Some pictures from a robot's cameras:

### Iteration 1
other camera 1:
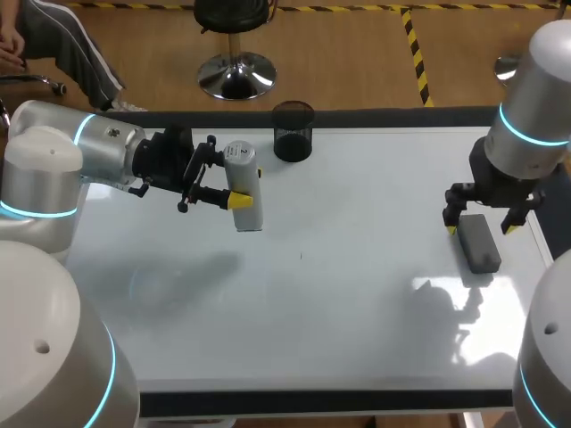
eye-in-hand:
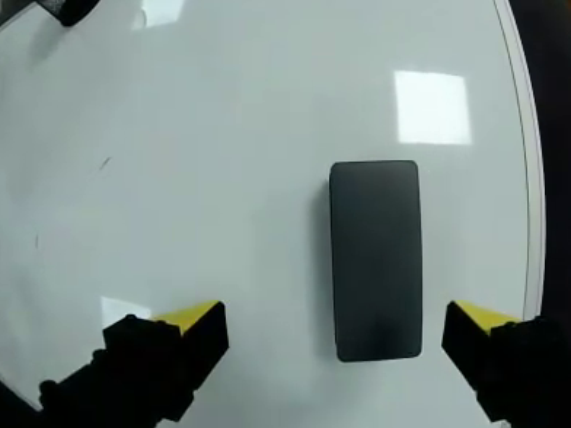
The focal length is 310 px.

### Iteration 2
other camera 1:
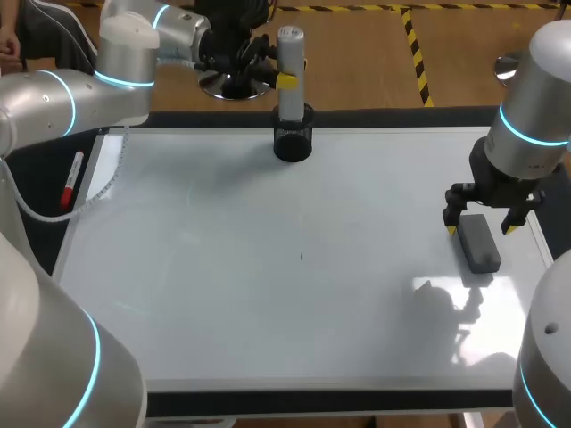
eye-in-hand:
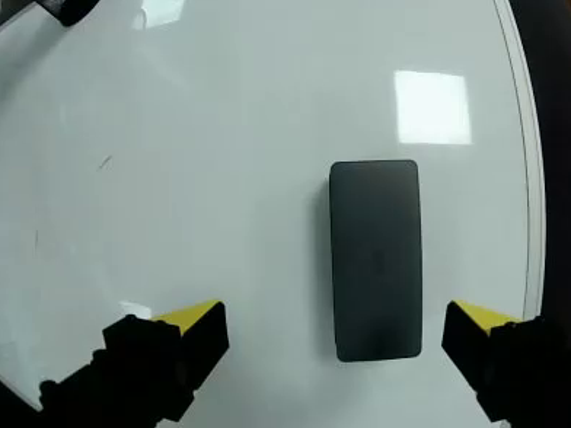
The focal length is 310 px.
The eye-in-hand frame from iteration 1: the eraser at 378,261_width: 4.6 centimetres.
